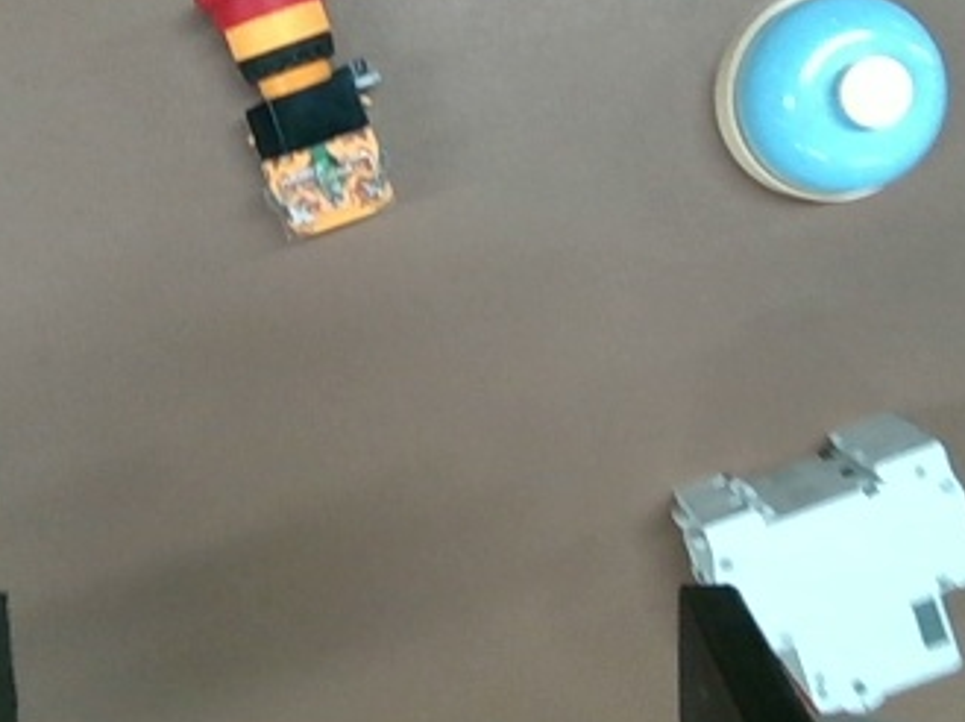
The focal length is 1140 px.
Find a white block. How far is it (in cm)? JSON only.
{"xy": [831, 559], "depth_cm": 32.3}
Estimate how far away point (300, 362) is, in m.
0.35
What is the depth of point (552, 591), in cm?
35.7
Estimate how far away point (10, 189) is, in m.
0.34
